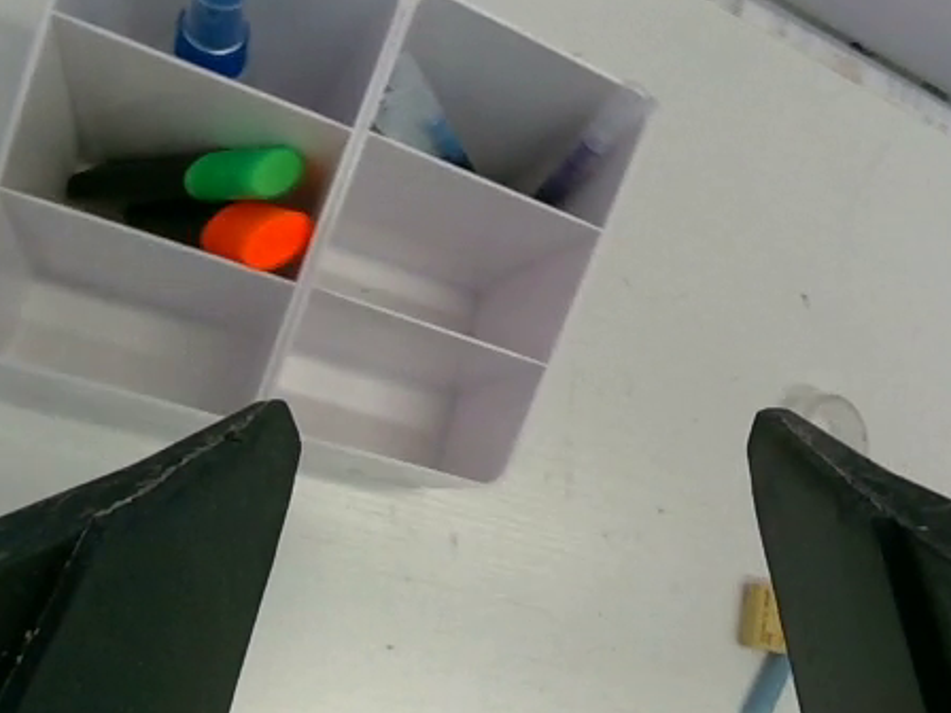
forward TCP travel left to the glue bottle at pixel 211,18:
148 millimetres
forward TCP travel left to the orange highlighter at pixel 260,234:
114 millimetres
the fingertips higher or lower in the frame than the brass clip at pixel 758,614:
higher
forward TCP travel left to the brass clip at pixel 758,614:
78 millimetres
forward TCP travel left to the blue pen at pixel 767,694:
44 millimetres
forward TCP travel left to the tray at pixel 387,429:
120 millimetres
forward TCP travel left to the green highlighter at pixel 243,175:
135 millimetres
